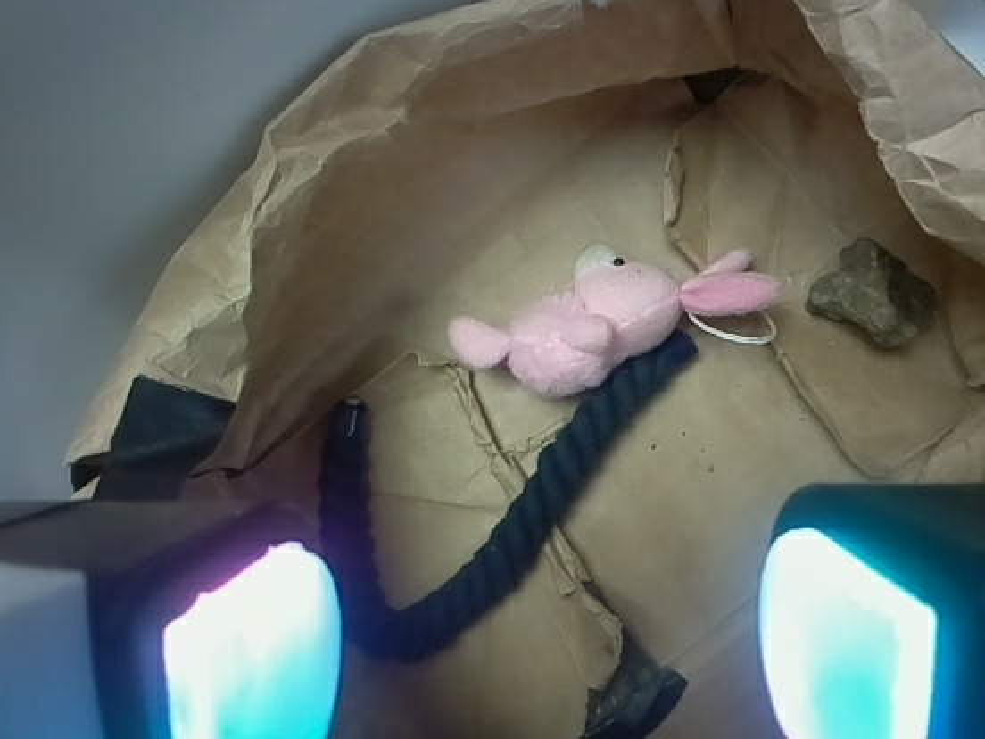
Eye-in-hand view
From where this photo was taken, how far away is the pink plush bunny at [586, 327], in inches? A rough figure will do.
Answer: Around 7in
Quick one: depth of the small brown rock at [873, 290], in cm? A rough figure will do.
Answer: Around 19cm
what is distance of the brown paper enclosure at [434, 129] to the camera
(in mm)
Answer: Around 197mm
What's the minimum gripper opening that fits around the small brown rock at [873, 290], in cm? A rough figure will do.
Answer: Around 3cm
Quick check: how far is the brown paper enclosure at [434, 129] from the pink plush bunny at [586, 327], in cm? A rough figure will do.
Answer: Around 8cm
